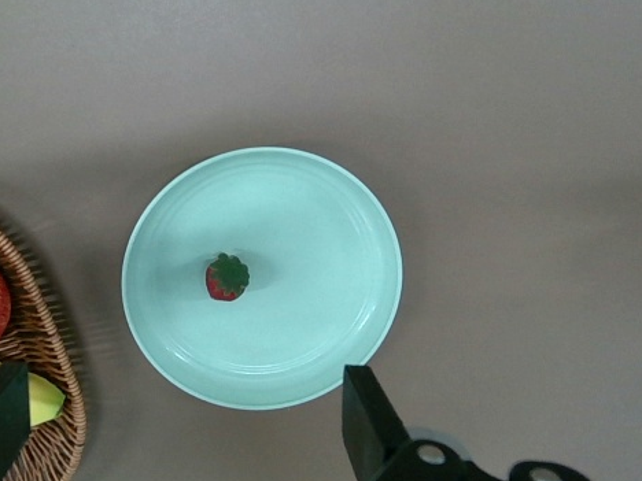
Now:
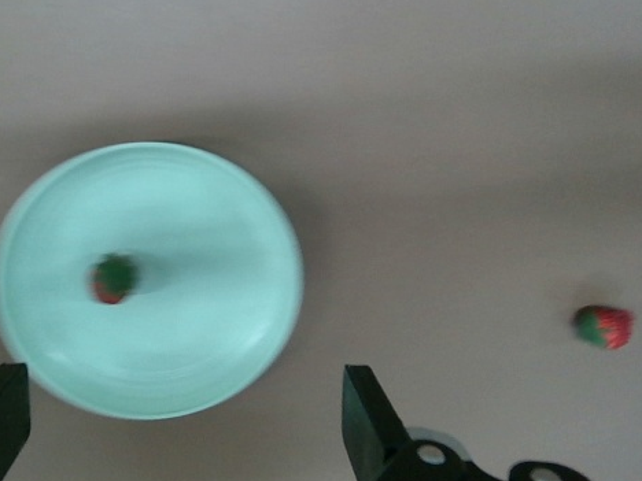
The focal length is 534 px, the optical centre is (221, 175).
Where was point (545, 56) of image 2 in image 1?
[629, 48]
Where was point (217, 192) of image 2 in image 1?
[320, 192]
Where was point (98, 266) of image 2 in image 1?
[211, 266]
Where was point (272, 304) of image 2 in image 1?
[375, 297]
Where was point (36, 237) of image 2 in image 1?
[155, 241]
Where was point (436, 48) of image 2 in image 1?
[522, 47]
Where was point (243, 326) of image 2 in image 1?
[347, 319]
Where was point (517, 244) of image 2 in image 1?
[609, 231]
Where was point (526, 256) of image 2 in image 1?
[618, 243]
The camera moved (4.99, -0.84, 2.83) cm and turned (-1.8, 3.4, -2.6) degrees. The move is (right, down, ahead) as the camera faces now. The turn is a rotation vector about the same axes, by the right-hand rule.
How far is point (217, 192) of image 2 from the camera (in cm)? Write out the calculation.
In image 1: (320, 192)
Lens distortion: small
With the camera's turn undone = (320, 192) rotated by (1.8, -3.4, 2.6) degrees = (287, 179)
Disparity in x = 287 − 217 = 70 px
Pixels from centre = 287 − 221 = 66 px
Depth = (focal length × move right − pixels from centre × move ahead) ÷ disparity = (534 × 4.99 − 66 × 2.83) ÷ 70 = (2664.66 − 186.78) ÷ 70 = 2477.88 ÷ 70 = 35.4 cm
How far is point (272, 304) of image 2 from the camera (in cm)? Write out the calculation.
In image 1: (375, 297)
Lens distortion: small
With the camera's turn undone = (375, 297) rotated by (1.8, -3.4, 2.6) degrees = (335, 284)
Disparity in x = 335 − 272 = 63 px
Pixels from centre = 335 − 221 = 114 px
Depth = (focal length × move right − pixels from centre × move ahead) ÷ disparity = (534 × 4.99 − 114 × 2.83) ÷ 63 = (2664.66 − 322.62) ÷ 63 = 2342.04 ÷ 63 = 37.2 cm
